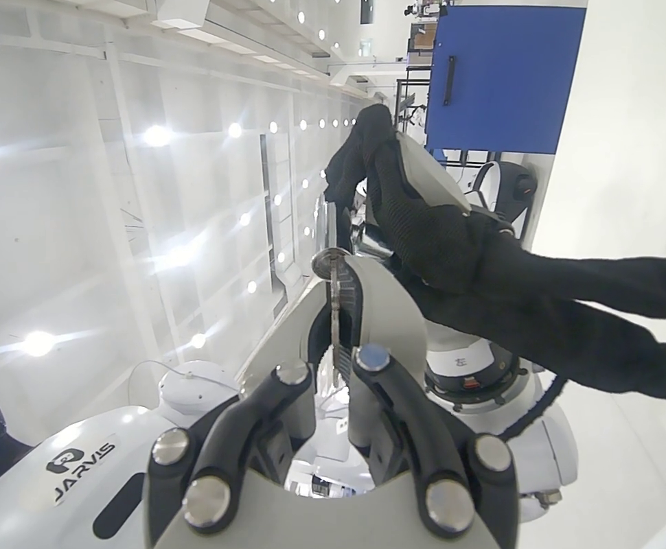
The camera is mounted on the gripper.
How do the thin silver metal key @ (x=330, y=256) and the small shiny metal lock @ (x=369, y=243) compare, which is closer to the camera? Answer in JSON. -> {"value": "thin silver metal key"}
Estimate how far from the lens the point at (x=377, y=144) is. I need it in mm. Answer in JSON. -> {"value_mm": 170}
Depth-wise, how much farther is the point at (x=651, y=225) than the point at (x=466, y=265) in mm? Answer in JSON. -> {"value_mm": 142}
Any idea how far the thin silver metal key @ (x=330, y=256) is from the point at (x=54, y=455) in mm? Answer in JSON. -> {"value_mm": 380}
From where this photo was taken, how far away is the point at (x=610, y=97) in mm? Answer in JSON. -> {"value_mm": 377}
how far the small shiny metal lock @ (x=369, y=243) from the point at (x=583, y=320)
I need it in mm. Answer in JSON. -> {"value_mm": 108}
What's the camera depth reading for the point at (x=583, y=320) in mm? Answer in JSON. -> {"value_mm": 154}
